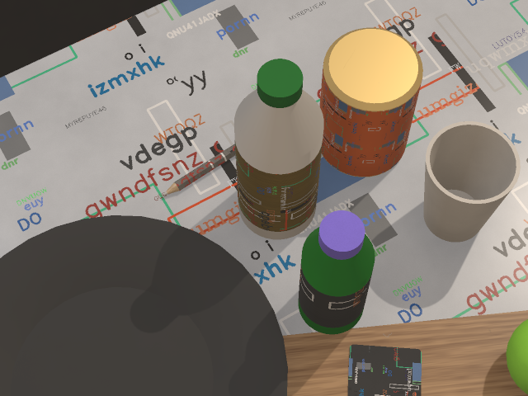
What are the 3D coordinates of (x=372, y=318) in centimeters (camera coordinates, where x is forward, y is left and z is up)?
(79.4, -8.3, -9.2)

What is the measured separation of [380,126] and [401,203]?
89 millimetres

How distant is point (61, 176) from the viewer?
85.0 cm

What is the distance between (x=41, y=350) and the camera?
2.554ft

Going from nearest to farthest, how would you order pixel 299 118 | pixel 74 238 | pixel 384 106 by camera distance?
pixel 299 118, pixel 384 106, pixel 74 238

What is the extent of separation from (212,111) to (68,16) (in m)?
0.238

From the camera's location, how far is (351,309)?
2.457 feet

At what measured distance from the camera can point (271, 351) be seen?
0.765m

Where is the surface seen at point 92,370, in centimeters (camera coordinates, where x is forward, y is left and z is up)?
(77.1, 12.7, -12.8)

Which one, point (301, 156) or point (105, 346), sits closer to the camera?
point (301, 156)

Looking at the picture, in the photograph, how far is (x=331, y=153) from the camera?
834mm

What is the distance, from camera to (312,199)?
2.598 feet

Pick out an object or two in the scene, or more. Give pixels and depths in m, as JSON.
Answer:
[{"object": "can", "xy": [368, 100], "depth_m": 0.753}, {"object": "bottle", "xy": [335, 273], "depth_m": 0.698}]

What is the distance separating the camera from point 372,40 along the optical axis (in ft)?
2.549

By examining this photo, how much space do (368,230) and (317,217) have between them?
0.138 ft

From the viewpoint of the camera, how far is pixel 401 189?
84.4 cm

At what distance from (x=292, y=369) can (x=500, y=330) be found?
0.528 ft

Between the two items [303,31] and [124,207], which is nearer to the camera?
[124,207]
